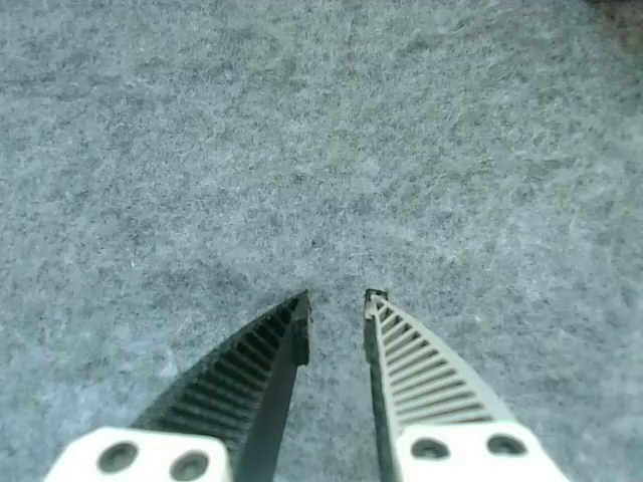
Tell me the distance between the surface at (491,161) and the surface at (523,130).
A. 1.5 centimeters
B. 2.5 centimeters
A
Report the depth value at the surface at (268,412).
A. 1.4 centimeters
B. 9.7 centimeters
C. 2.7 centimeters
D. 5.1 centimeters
B
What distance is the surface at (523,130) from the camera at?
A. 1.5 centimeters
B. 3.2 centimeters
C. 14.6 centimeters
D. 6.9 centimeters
C
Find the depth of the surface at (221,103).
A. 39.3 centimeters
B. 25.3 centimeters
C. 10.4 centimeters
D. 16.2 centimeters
D
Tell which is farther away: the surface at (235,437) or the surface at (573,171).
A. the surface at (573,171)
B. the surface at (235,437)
A
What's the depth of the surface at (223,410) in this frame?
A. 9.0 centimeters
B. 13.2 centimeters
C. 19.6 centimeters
A
